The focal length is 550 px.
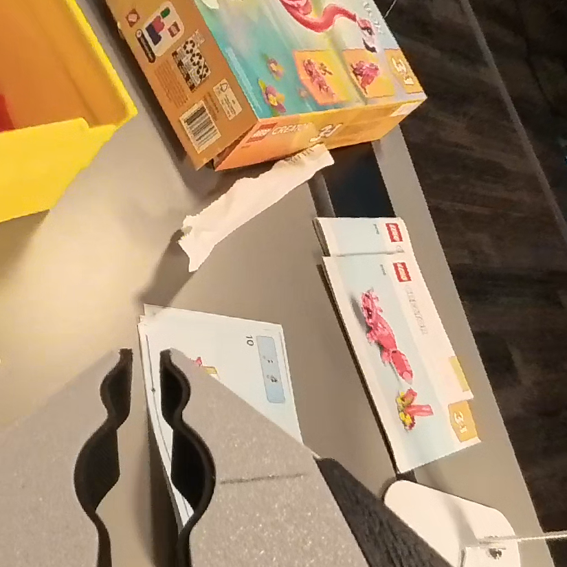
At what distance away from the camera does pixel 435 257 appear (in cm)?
66.2

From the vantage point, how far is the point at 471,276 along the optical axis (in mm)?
2196

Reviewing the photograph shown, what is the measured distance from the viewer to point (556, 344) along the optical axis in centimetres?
236.8

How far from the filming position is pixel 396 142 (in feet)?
2.346

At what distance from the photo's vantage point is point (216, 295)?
43.4 centimetres

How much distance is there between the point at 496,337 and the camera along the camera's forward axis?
2121 millimetres
